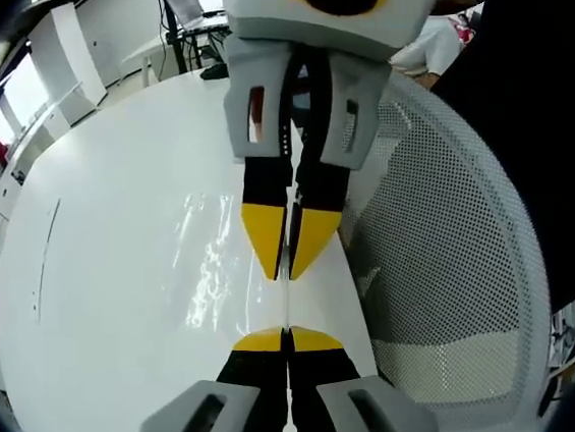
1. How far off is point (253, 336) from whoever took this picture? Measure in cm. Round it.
9 cm
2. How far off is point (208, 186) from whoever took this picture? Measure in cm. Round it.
29 cm
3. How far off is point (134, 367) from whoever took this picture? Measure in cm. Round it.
16 cm
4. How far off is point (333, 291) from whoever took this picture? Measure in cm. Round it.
22 cm
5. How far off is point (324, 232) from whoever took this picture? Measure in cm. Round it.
13 cm
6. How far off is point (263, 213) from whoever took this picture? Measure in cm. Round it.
12 cm
